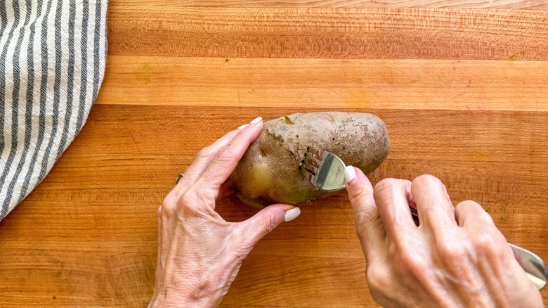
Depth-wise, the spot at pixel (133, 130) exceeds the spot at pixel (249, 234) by 7.0 centimeters.
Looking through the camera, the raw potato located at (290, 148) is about 42.9 centimeters away.
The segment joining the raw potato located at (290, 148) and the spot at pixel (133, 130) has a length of 16.1 centimeters.
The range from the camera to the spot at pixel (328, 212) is 49.1 centimeters.
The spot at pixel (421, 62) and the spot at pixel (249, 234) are 21.5 centimeters apart.
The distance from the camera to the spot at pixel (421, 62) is 49.2 centimeters.
